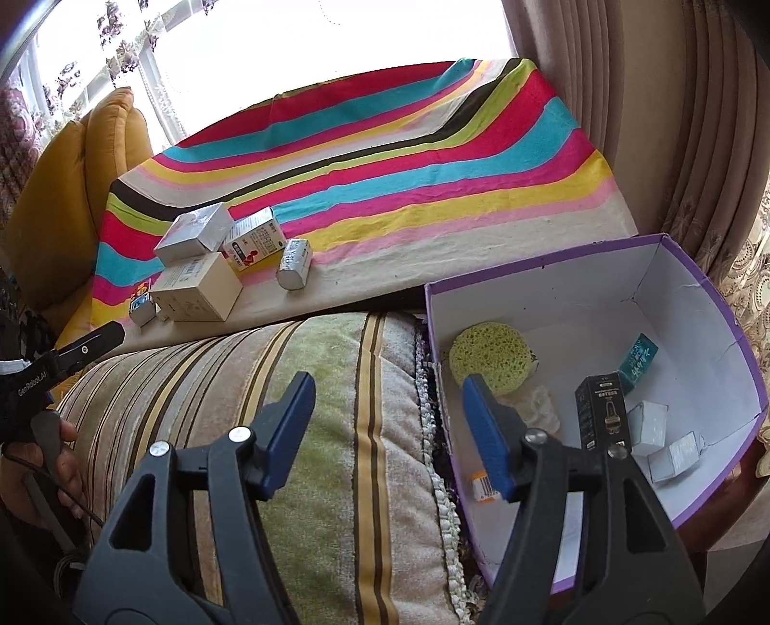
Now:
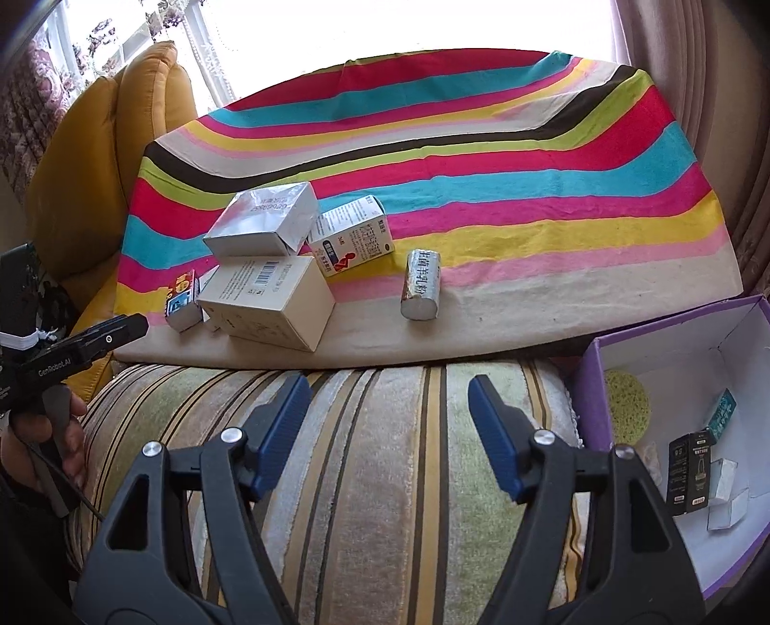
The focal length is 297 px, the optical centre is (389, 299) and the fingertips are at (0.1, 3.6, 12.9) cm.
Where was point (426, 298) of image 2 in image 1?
[290, 270]
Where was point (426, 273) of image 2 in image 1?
[293, 253]
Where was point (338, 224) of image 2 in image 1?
[243, 230]
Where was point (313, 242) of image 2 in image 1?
[225, 244]
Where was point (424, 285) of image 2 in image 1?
[290, 261]
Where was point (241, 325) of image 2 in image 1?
[178, 307]
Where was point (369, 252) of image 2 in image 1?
[267, 248]
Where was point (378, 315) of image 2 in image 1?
[269, 290]
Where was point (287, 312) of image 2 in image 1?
[201, 288]
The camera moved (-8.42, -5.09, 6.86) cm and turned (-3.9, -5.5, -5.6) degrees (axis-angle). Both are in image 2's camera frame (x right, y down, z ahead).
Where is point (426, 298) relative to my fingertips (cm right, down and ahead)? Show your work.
In image 1: (290, 270)
Lens distortion: small
Without the rotation = (290, 270) rotated by (3.9, 5.5, 5.6) degrees = (324, 242)
Shift in x = 324 - 426 = -102 px
Pixels from centre = 324 - 389 = -65 px
Depth = (focal length * move right - pixels from centre * move ahead) / shift = (297 * (-8.42) - (-65) * 6.86) / (-102) = (-2500.74 - (-445.9)) / (-102) = -2054.84 / (-102) = 20.1 cm
Right of the camera = (x - centre x) * depth / focal length = (426 - 389) * 20.1 / 297 = 2.5 cm
Down from the camera = (y - centre y) * depth / focal length = (298 - 299) * 20.1 / 297 = -0.1 cm
Offset = (right, down, depth) - fingertips = (2.5, -0.1, 20.1) - (0.1, 3.6, 12.9) = (2.4, -3.7, 7.2) cm
Between the fingers? no
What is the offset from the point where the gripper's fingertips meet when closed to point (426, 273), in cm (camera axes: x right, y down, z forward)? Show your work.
In image 1: (293, 253)
Lens distortion: small
Without the rotation = (293, 253) rotated by (3.9, 5.5, 5.6) degrees = (328, 226)
Shift in x = 328 - 426 = -98 px
Pixels from centre = 328 - 389 = -61 px
Depth = (focal length * move right - pixels from centre * move ahead) / shift = (297 * (-8.42) - (-61) * 6.86) / (-98) = (-2500.74 - (-418.46)) / (-98) = -2082.28 / (-98) = 21.2 cm
Right of the camera = (x - centre x) * depth / focal length = (426 - 389) * 21.2 / 297 = 2.6 cm
Down from the camera = (y - centre y) * depth / focal length = (273 - 299) * 21.2 / 297 = -1.9 cm
Offset = (right, down, depth) - fingertips = (2.6, -1.9, 21.2) - (0.1, 3.6, 12.9) = (2.5, -5.5, 8.3) cm
Between the fingers? no
